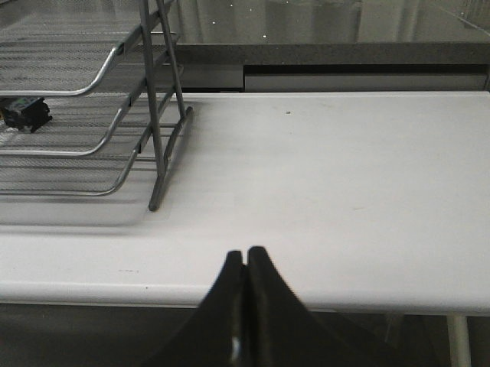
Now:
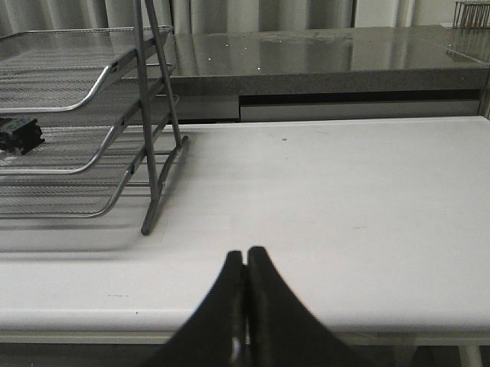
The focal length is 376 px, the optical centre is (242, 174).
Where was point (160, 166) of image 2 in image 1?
[165, 139]
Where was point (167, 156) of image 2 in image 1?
[172, 129]
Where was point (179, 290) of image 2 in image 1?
[186, 267]
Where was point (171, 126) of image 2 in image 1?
[175, 96]
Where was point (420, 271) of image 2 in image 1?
[413, 254]
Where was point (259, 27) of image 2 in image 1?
out of view
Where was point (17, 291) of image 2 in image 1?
[34, 264]
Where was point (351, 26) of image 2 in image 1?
out of view
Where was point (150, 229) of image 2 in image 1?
[157, 206]
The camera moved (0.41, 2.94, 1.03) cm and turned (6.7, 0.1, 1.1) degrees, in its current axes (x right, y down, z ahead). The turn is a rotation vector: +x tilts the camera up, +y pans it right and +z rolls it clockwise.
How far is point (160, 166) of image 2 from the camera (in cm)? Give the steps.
Same point in image 1: (165, 139)
Lens distortion: small
Corrected for the turn = (165, 139) rotated by (-6.7, -0.1, -1.1) degrees = (164, 185)
Disparity in y = 185 - 166 = 19 px
Pixels from centre = 185 - 174 = 11 px
Depth = (focal length · move down - pixels from centre · move ahead) / disparity = (376 · 2.94 - 11 · 1.03) / 19 = (1105.44 - 11.33) / 19 = 1094.11 / 19 = 57.6 cm
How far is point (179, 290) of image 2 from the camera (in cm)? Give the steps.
Same point in image 1: (186, 267)
Lens distortion: small
Corrected for the turn = (186, 267) rotated by (-6.7, -0.1, -1.1) degrees = (186, 316)
Disparity in y = 316 - 290 = 26 px
Pixels from centre = 316 - 174 = 142 px
Depth = (focal length · move down - pixels from centre · move ahead) / disparity = (376 · 2.94 - 142 · 1.03) / 26 = (1105.44 - 146.26) / 26 = 959.18 / 26 = 36.9 cm
